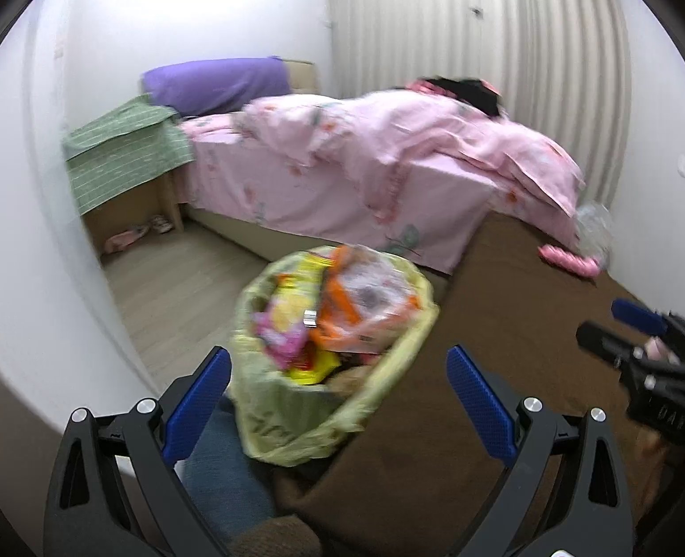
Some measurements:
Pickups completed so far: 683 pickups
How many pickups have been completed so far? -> So far, 683 pickups have been completed.
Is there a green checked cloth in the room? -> Yes, there is.
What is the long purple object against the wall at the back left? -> It looks like a purple pillow.
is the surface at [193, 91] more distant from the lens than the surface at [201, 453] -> Yes
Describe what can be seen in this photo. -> A bedroom is seen from behind a two-fingered gripper with blue pads. A lined bin full of wrappers and packaging sits between the fingers, next to a surface covered in brown cloth. Behind it is a bed with rumpled pink floral bedding, and a small stand covered by a green checked cloth is on the left.
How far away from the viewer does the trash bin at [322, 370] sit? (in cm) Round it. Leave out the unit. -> 26
